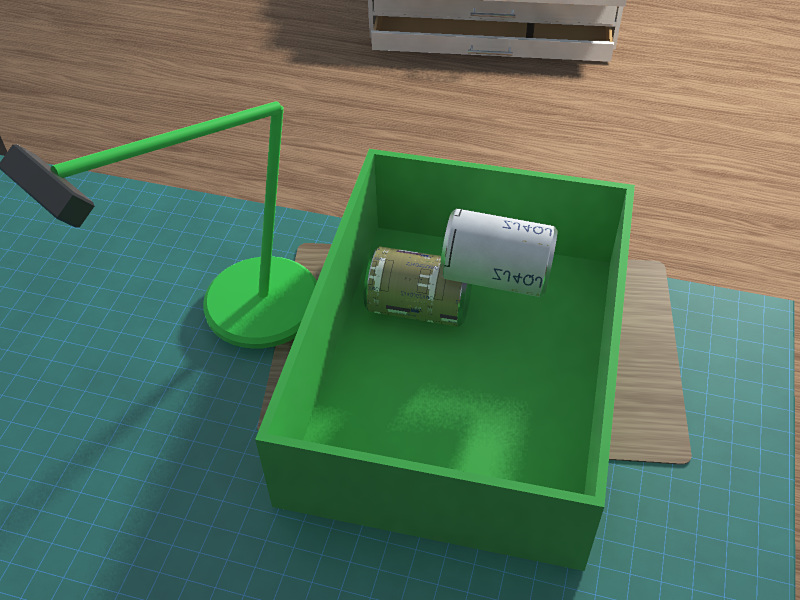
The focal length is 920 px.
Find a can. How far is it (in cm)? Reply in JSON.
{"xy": [413, 288], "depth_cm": 98.0}
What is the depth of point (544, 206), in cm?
104.4
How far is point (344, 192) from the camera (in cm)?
246.8
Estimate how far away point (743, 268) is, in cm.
226.0
